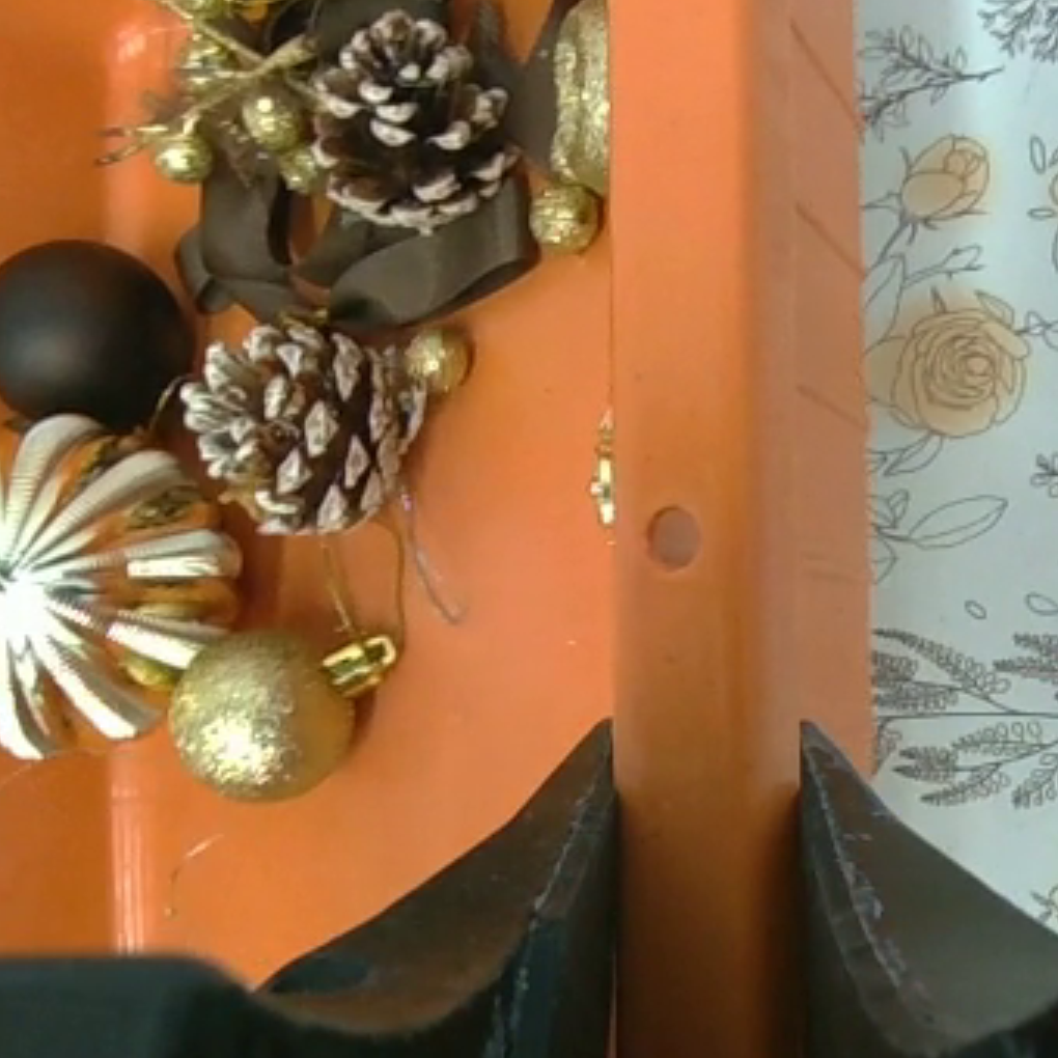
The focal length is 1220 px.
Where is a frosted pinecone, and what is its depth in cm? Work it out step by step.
Pixel: (415, 147)
Edges: (338, 62), (478, 203)
Size in pixels = √((478 - 338)² + (203 - 62)²) = 199 px
True size ≈ 3.7 cm
Distance from the camera = focal length × true size / size in pixels = 1220 × 3.7 / 199 = 22.7 cm
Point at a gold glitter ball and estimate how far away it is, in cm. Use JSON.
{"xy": [567, 210], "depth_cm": 23.7}
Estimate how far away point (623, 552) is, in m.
0.113
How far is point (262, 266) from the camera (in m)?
0.273
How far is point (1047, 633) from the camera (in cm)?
24.0
